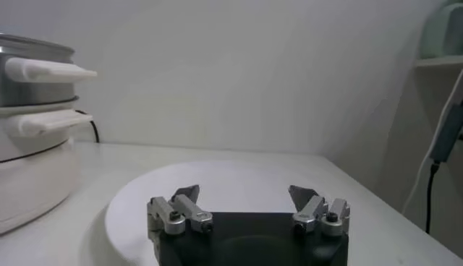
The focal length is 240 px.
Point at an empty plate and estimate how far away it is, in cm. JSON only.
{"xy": [217, 188], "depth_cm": 42.3}
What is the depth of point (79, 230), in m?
0.291
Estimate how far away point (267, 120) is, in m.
0.646
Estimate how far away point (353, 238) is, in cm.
31.6
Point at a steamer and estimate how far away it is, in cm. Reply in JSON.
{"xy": [35, 73], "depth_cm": 24.5}
